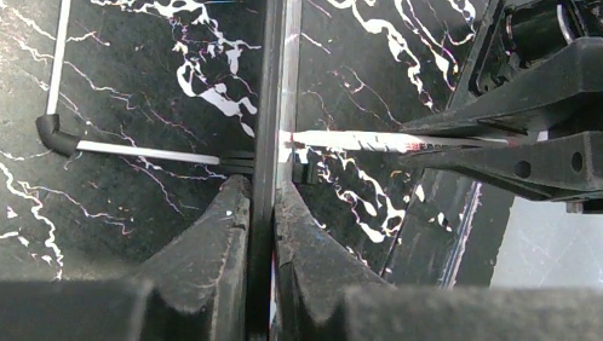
Looking through the camera, the surface at (227, 265) is about 8 cm away.
Looking through the camera, the surface at (29, 175) is about 26 cm away.
In the depth comparison of the surface at (55, 47) and the surface at (264, 213), the closer one is the surface at (264, 213).
The photo places the surface at (112, 5) at a depth of 29 cm.
